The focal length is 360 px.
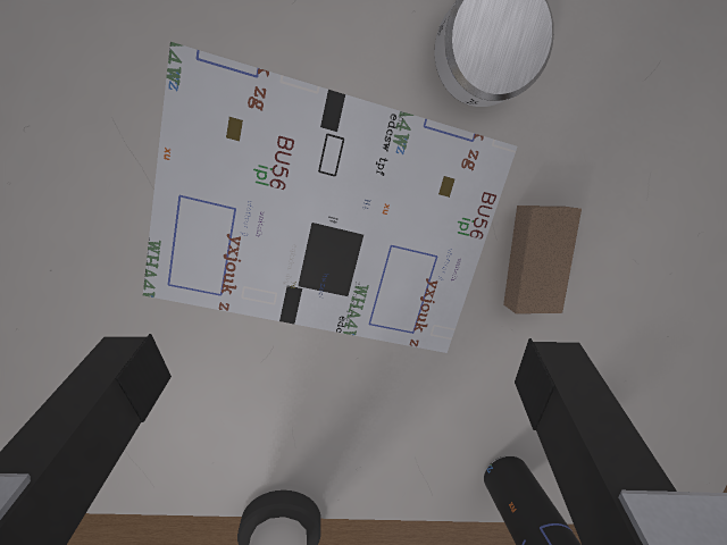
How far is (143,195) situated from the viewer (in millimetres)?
299

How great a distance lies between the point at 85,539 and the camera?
1498 mm

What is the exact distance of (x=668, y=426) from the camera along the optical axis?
428mm

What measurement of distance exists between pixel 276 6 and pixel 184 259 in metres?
0.22

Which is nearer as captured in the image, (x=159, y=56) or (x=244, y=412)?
(x=159, y=56)

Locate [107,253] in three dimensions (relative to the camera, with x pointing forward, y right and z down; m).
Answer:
(0.309, -0.222, -0.016)

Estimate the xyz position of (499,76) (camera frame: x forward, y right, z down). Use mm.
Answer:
(270, 103, -149)

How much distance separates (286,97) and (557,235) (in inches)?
10.33

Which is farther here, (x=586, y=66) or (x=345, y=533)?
(x=345, y=533)

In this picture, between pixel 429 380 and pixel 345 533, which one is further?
pixel 345 533

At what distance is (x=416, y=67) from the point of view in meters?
0.29

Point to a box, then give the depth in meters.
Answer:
[541, 258], 0.324 meters

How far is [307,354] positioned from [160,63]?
0.28 meters

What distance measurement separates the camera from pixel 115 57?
271mm

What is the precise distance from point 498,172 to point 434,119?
0.248 ft

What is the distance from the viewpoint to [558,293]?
33.5 centimetres

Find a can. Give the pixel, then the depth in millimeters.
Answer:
[493,49], 265 millimeters

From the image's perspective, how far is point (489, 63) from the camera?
0.27 metres

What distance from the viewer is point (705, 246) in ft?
1.21
